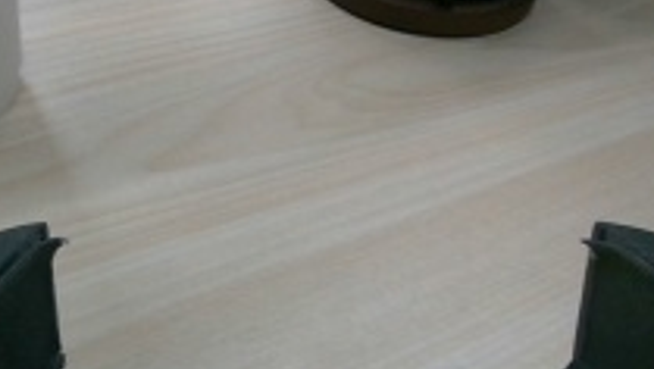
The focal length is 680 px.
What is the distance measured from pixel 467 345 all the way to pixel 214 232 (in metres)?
0.076

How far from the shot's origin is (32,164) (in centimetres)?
20.5

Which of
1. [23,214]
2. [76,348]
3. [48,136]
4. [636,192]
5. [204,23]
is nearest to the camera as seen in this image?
[76,348]

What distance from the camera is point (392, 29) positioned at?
0.296 m

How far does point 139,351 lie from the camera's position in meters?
0.162

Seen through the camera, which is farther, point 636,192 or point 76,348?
point 636,192

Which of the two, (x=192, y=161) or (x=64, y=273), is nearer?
(x=64, y=273)

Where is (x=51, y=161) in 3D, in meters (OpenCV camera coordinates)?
(-0.087, -0.007, 0.207)

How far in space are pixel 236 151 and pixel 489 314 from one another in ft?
0.308

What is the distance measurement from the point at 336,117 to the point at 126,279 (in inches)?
3.99

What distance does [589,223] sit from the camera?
22.3 centimetres

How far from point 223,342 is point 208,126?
88mm

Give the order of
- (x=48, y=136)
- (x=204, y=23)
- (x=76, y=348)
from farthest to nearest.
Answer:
(x=204, y=23)
(x=48, y=136)
(x=76, y=348)

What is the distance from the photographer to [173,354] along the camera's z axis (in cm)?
16.3

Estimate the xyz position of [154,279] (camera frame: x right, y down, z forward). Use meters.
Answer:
(-0.047, 0.026, 0.179)

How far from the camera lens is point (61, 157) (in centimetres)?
21.0

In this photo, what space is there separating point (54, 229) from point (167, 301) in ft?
0.137

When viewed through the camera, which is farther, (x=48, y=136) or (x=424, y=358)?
(x=48, y=136)

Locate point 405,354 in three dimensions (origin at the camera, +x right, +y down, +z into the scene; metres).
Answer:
(0.020, 0.044, 0.175)

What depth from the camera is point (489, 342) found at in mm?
182

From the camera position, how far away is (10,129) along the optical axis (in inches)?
8.51

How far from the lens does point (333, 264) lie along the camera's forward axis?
0.194 meters

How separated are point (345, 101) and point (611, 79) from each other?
0.116m
